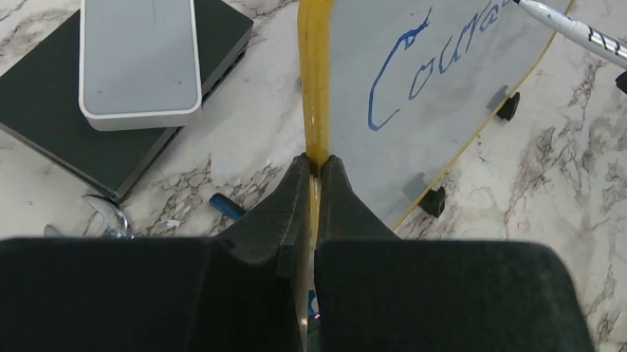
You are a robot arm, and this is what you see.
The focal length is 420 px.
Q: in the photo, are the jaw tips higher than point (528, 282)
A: Yes.
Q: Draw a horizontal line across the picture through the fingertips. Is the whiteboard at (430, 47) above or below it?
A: Above.
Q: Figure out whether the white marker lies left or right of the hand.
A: Right.
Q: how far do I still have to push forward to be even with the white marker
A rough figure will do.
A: ~8 centimetres.
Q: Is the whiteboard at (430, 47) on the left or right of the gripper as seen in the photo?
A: Right.
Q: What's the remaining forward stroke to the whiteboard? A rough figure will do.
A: ~4 centimetres.
